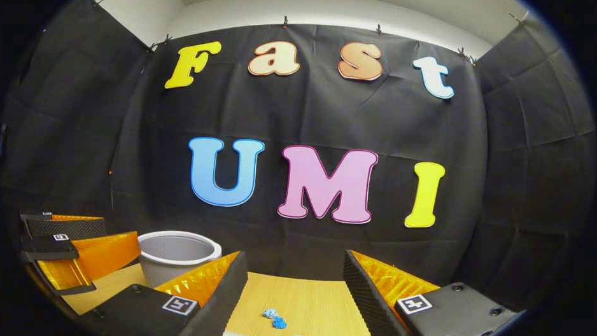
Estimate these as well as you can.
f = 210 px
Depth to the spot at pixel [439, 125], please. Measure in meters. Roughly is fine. 0.67
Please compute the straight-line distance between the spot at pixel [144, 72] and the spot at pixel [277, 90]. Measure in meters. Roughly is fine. 0.87
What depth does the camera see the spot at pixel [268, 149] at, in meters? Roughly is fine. 0.75
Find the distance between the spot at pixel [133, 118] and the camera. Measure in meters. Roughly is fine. 0.79
